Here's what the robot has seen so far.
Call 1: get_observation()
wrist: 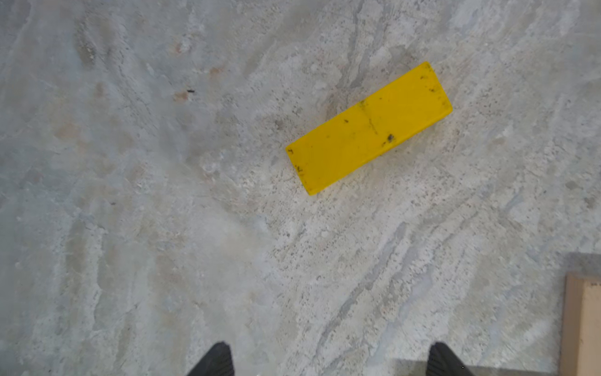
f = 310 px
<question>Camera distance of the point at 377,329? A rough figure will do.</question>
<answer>18 centimetres</answer>
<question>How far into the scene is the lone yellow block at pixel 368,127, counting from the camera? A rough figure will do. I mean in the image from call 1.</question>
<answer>16 centimetres</answer>
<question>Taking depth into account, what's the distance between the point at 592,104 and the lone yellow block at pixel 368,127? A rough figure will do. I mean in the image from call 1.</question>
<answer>13 centimetres</answer>
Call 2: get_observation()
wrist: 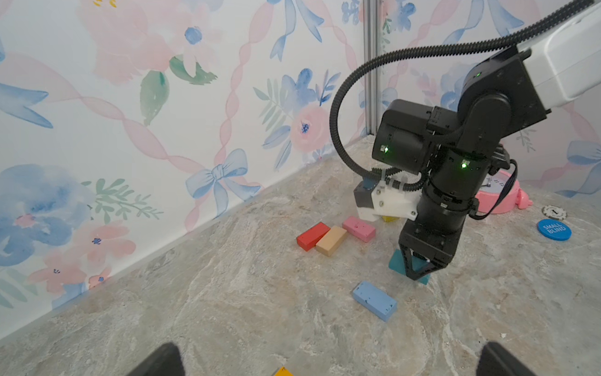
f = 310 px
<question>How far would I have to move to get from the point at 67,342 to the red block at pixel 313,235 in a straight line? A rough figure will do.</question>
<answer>39 centimetres</answer>
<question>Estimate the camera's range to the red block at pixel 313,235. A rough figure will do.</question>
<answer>57 centimetres</answer>
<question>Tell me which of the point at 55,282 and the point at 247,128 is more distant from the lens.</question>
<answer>the point at 247,128</answer>
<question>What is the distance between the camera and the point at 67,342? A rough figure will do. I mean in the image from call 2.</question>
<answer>49 centimetres</answer>
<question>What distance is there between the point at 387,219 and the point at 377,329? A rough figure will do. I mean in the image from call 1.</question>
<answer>6 centimetres</answer>
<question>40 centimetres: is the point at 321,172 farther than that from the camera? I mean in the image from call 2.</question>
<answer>yes</answer>
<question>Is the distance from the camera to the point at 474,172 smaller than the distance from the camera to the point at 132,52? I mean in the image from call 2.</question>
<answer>yes</answer>
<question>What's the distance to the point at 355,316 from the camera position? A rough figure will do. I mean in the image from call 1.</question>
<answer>18 centimetres</answer>
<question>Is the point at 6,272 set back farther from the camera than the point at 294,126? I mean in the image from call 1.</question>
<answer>yes</answer>
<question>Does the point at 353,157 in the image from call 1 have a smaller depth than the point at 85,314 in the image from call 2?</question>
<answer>yes</answer>
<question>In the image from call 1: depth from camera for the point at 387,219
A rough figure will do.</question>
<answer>18 centimetres</answer>
